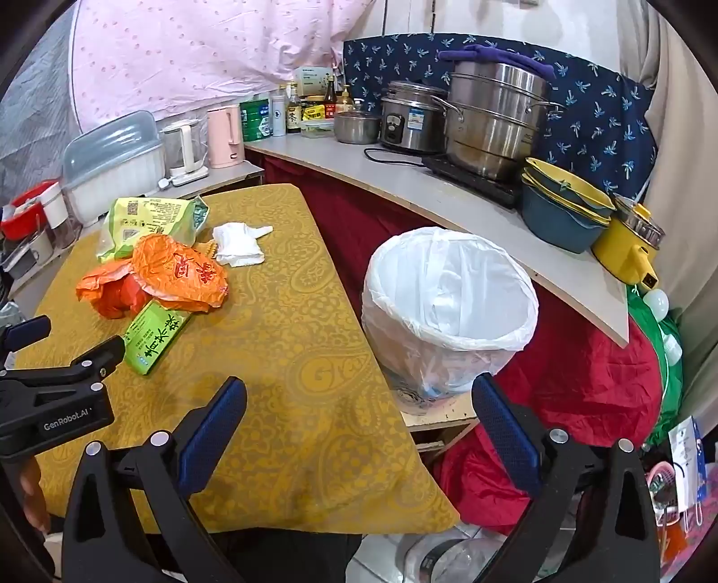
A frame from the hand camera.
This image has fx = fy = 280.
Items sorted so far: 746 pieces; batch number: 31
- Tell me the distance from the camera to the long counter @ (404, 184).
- 23.8 inches
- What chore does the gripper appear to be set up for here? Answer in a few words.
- Clearing rubbish off the table
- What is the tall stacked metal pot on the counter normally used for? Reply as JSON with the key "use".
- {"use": "steaming food"}
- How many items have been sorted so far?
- 746 pieces
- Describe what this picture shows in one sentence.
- A wide-angle view of a cluttered kitchen area shows black gripper jaws in front of a table with a mustard-yellow patterned cloth and crumpled packaging, beside a bin with a white liner and a counter holding pots and bowls.
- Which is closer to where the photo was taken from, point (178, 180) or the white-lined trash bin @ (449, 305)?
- The white-lined trash bin @ (449, 305)
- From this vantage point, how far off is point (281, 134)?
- 40.0 inches
